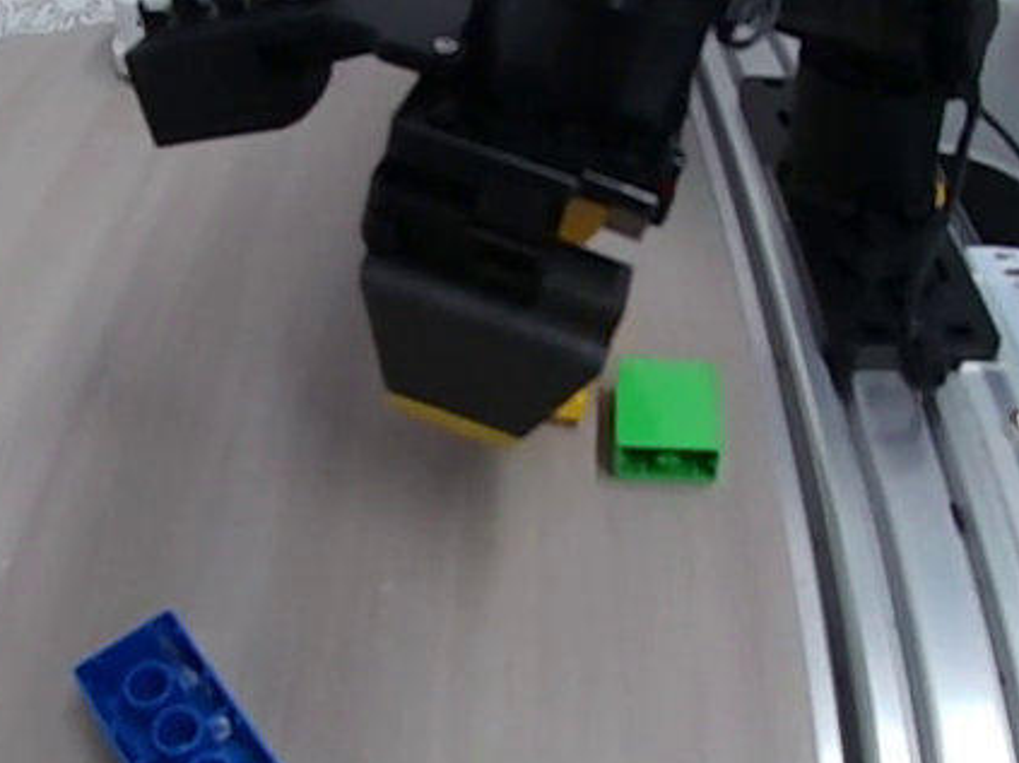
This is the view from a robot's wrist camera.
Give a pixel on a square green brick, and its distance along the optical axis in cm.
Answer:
<666, 420>, 29 cm
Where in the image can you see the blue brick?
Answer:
<189, 742>
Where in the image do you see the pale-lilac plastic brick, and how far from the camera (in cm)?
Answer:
This photo doesn't show any pale-lilac plastic brick.
